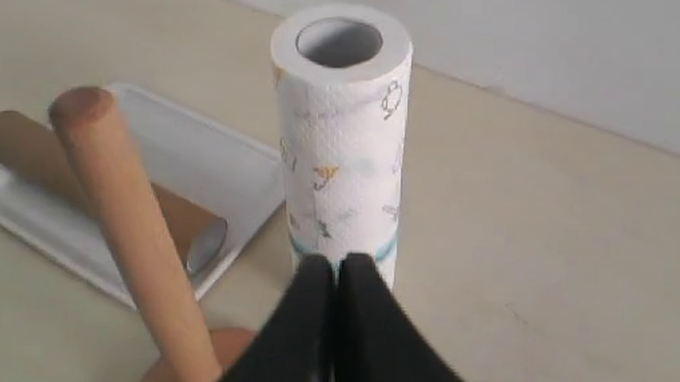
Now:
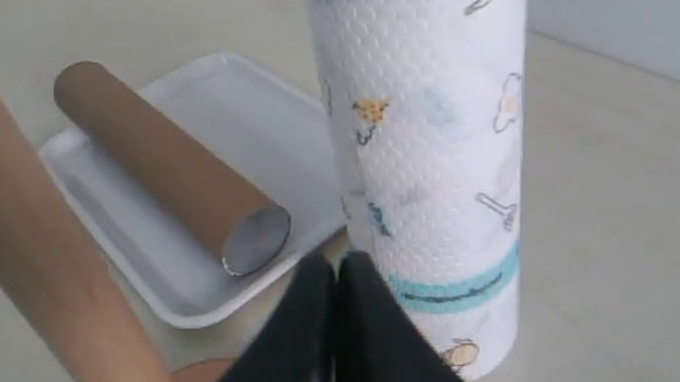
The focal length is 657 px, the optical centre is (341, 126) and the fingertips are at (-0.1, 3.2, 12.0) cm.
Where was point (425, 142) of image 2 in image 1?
[357, 186]
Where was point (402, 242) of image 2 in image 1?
[338, 239]
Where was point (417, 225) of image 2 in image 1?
[348, 229]
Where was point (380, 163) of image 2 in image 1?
[327, 198]
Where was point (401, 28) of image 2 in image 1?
[349, 131]
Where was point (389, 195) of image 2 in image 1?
[332, 215]
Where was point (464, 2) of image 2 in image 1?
[384, 114]
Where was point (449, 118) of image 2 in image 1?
[372, 171]
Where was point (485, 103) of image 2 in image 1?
[389, 160]
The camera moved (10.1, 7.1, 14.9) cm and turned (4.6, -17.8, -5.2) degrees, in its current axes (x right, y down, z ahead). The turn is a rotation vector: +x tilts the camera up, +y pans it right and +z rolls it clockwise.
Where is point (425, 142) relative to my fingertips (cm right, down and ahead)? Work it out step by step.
Match in image 1: (357, 186)
Lens distortion: small
With the camera's turn undone = (357, 186) rotated by (-4.6, 17.8, 5.2) degrees = (562, 256)
Disparity in x = 562 - 425 = 137 px
Pixels from centre = 562 - 341 = 221 px
Depth = (focal length * move right - pixels from centre * move ahead) / disparity = (657 * 10.1 - 221 * 14.9) / 137 = (6635.7 - 3292.9) / 137 = 3342.8 / 137 = 24.4 cm
Right of the camera = (x - centre x) * depth / focal length = (425 - 341) * 24.4 / 657 = 3.1 cm
Down from the camera = (y - centre y) * depth / focal length = (142 - 126) * 24.4 / 657 = 0.6 cm
Offset = (right, down, depth) - fingertips = (3.1, 0.6, 24.4) - (-0.1, 3.2, 12.0) = (3.2, -2.6, 12.4) cm
Between the fingers? no
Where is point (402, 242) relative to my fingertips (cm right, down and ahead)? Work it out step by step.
Match in image 1: (338, 239)
Lens distortion: small
With the camera's turn undone = (338, 239) rotated by (-4.6, 17.8, 5.2) degrees = (537, 310)
Disparity in x = 537 - 402 = 135 px
Pixels from centre = 537 - 341 = 196 px
Depth = (focal length * move right - pixels from centre * move ahead) / disparity = (657 * 10.1 - 196 * 14.9) / 135 = (6635.7 - 2920.4) / 135 = 3715.3 / 135 = 27.5 cm
Right of the camera = (x - centre x) * depth / focal length = (402 - 341) * 27.5 / 657 = 2.6 cm
Down from the camera = (y - centre y) * depth / focal length = (242 - 126) * 27.5 / 657 = 4.9 cm
Offset = (right, down, depth) - fingertips = (2.6, 4.9, 27.5) - (-0.1, 3.2, 12.0) = (2.7, 1.7, 15.5) cm
Between the fingers? no
